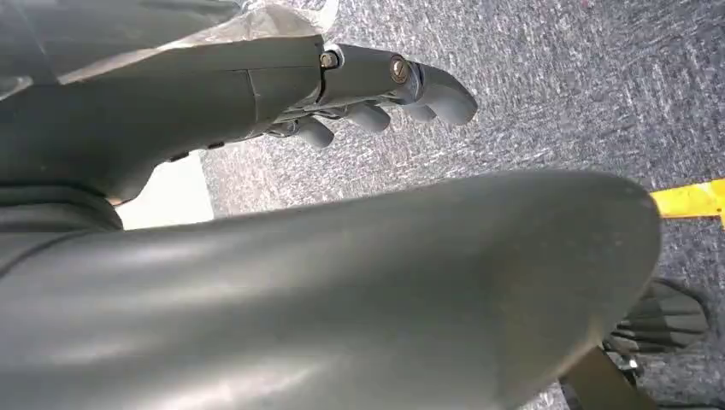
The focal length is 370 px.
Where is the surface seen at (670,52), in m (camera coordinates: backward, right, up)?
(-0.465, 0.387, 0.199)

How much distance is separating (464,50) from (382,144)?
0.901 feet

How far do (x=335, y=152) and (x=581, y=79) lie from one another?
601mm

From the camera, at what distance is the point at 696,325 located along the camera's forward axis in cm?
48.4

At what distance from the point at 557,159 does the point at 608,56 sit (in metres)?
0.159

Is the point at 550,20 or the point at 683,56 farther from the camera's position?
the point at 550,20

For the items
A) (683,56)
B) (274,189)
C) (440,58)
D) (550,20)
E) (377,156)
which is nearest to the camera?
(683,56)

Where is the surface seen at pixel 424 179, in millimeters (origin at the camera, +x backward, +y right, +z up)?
(-779, 117, 58)

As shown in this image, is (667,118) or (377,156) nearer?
(667,118)

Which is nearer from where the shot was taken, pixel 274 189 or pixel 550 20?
pixel 550 20

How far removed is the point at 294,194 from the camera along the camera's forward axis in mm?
1153

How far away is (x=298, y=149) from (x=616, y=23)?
81.9cm

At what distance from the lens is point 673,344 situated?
50.2 centimetres

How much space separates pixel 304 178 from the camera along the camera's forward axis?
110.0 cm

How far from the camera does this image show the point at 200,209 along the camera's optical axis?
1.633m

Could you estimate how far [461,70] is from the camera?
67.8 cm

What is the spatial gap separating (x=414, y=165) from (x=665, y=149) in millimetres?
431

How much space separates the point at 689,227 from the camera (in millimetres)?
481

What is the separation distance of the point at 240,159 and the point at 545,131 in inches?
43.39

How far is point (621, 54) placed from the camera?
19.77 inches

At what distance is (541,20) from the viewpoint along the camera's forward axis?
0.569 metres

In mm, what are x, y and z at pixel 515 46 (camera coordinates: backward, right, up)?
(-603, 243, 267)

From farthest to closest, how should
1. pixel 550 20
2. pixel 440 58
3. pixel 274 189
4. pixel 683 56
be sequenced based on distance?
pixel 274 189 → pixel 440 58 → pixel 550 20 → pixel 683 56
